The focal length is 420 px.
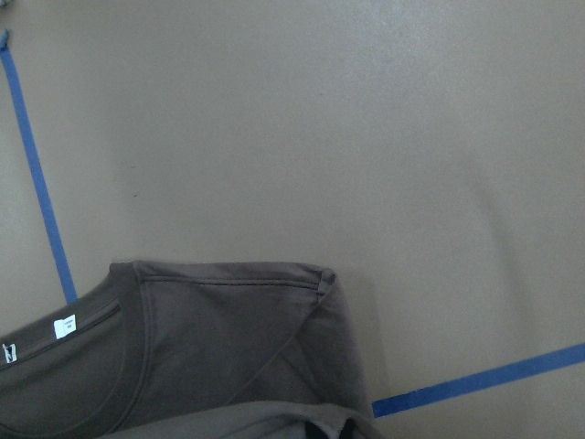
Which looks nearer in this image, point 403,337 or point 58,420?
point 403,337

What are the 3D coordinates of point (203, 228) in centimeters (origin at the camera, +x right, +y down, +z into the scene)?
(-6.3, 0.7, 29.6)

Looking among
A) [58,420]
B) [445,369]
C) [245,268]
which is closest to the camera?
[445,369]

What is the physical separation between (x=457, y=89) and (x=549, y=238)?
0.348 feet

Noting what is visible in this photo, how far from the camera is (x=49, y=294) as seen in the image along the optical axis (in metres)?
0.32

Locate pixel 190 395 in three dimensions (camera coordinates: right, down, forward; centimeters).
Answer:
(-7.0, 12.1, 28.9)

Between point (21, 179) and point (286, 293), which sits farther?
point (21, 179)

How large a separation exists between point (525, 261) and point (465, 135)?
0.08 m

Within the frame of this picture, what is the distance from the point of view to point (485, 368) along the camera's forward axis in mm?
253

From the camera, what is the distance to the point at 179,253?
29.9 centimetres

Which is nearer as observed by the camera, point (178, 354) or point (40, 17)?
point (178, 354)

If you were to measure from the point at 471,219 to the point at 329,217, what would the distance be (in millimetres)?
87

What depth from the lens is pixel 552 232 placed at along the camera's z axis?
0.819 ft

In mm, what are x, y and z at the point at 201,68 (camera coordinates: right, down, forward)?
(-66, -108, 303)

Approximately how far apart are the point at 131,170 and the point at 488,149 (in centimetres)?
24.5

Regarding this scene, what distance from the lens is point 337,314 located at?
26.8 centimetres

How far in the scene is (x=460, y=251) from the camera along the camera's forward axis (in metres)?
0.26

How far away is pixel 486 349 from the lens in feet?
0.83

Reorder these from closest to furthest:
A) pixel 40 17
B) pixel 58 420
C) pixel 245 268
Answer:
pixel 245 268
pixel 58 420
pixel 40 17

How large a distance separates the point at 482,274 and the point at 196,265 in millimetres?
187

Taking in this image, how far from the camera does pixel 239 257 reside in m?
0.29

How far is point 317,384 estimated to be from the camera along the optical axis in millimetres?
268

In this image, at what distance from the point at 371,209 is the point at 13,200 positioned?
277 millimetres
